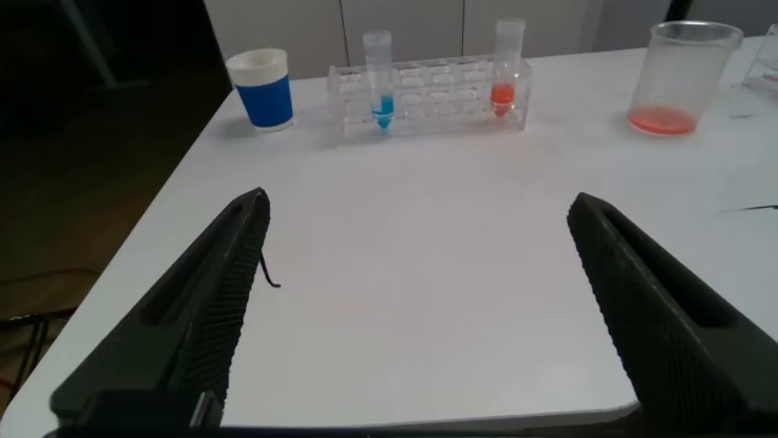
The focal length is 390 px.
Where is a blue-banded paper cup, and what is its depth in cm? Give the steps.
Position in the image: (258, 68)
Endpoints: (255, 50), (264, 130)
Size in the image = sqrt((264 - 255)^2 + (130 - 50)^2) = 81 px
Actual size ≈ 10.7 cm
Distance from the camera = focal length * actual size / size in the image = 390 * 10.7 / 81 = 51.5 cm
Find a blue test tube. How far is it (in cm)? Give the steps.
Position in the image: (377, 38)
Endpoints: (377, 30), (380, 126)
Size in the image = sqrt((380 - 377)^2 + (126 - 30)^2) = 96 px
Actual size ≈ 10.8 cm
Distance from the camera = focal length * actual size / size in the image = 390 * 10.8 / 96 = 43.9 cm
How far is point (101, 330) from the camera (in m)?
0.310
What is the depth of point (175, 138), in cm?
232.5
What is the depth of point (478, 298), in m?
0.302
